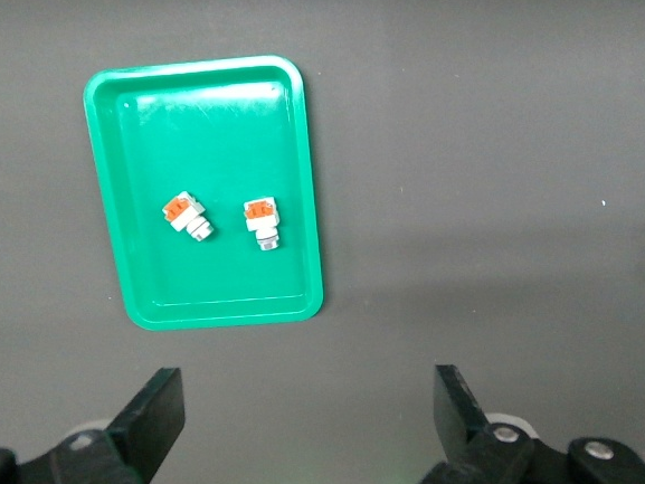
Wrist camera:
Is the green tray at (x=214, y=131)'s width under 0.5 meters? -> yep
From the camera, how far is the green tray at (x=214, y=131) (meters)? Number only. -> 0.548
